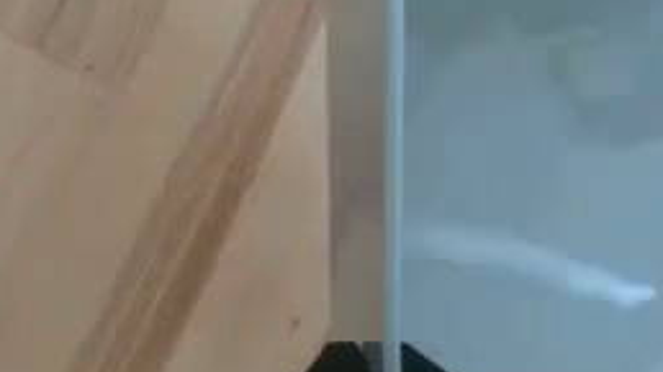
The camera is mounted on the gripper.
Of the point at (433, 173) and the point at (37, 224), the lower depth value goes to the point at (433, 173).
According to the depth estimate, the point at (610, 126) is 17 cm from the camera.
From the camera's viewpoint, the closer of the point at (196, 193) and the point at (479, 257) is the point at (479, 257).
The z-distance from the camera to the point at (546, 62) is 16 cm.
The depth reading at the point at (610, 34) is 17 cm.
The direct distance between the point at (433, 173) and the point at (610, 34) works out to 5 cm.
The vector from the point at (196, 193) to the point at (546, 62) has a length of 12 cm.
